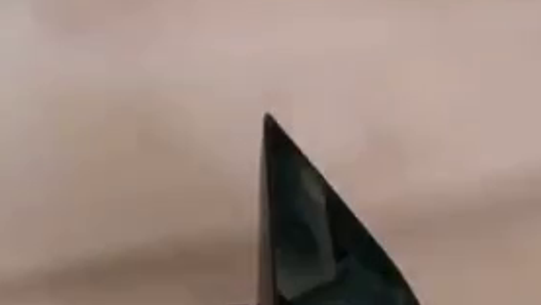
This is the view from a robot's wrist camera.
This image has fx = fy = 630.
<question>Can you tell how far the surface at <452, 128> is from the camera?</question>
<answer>Roughly 6.2in</answer>
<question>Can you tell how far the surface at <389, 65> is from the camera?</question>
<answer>Roughly 6.0in</answer>
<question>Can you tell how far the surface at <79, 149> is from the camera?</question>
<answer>Roughly 5.3in</answer>
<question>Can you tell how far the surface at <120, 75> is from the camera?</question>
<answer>Roughly 5.4in</answer>
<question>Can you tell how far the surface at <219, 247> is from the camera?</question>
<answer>Roughly 5.7in</answer>
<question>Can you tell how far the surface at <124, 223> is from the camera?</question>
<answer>Roughly 5.4in</answer>
